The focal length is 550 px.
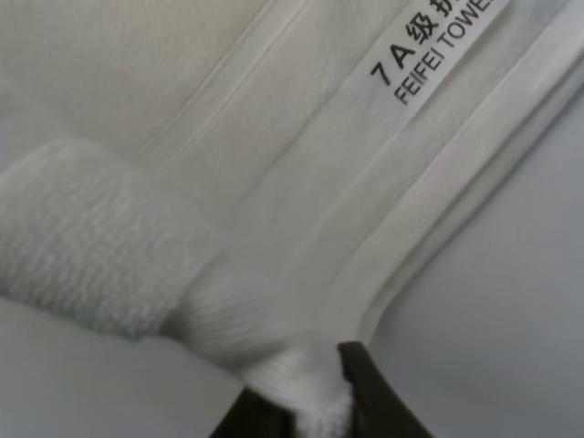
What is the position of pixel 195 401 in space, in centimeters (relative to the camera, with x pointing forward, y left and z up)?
(23.4, 4.0, -7.5)

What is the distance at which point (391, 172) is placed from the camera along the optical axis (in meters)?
0.221

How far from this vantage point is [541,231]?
0.232 meters

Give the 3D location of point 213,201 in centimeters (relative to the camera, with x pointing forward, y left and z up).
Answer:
(21.8, 3.0, 0.9)

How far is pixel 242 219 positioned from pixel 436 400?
0.379ft

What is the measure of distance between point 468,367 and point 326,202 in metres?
0.096

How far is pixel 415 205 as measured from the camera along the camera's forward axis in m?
0.222

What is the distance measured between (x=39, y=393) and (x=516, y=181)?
217 millimetres

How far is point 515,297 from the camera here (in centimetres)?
23.6

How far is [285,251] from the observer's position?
221 mm

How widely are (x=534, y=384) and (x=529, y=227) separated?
2.73 inches

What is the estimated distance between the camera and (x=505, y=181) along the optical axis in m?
0.228

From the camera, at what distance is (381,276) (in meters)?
0.223

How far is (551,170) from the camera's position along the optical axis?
22.9 cm

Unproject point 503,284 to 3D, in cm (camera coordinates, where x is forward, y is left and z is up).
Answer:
(23.5, -9.0, -2.6)

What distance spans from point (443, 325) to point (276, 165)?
0.323 feet

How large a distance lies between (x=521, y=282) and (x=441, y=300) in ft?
0.114

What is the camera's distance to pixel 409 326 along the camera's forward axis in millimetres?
235
